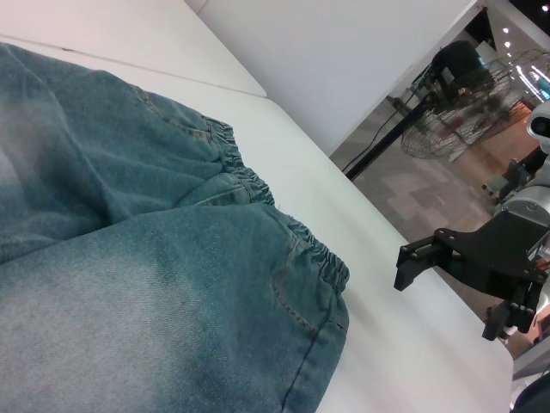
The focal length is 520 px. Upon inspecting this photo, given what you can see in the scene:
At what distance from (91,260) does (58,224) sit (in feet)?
0.16

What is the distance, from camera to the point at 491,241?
18.92 inches

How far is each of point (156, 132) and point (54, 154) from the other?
131 millimetres

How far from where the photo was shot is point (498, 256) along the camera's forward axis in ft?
1.52

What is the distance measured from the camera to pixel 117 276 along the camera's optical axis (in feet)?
0.94

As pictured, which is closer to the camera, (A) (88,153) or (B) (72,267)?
(B) (72,267)

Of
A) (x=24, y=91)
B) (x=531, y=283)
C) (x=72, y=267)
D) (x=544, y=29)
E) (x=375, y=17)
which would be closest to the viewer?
(x=72, y=267)

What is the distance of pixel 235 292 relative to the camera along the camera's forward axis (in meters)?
0.35

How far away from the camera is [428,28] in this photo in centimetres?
84.9

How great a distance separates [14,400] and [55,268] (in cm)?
6.1

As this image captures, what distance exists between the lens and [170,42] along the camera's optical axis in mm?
752

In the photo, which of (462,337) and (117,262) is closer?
(117,262)

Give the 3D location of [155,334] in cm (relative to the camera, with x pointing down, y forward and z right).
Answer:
(7.0, 29.3, -6.3)

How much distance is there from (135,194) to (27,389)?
177 millimetres

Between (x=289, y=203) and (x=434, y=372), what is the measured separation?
0.24m

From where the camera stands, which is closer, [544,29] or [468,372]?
[468,372]

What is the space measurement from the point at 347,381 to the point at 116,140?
271 millimetres

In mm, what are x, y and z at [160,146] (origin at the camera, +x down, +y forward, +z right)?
(-54, 459, -96)

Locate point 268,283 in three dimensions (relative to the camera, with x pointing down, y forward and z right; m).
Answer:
(0.058, 0.405, -0.001)

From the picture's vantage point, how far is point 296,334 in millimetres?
389

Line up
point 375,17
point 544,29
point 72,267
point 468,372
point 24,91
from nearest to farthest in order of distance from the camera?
point 72,267 → point 24,91 → point 468,372 → point 375,17 → point 544,29

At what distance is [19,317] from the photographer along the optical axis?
0.784ft

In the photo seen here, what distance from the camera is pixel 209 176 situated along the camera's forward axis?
0.47m
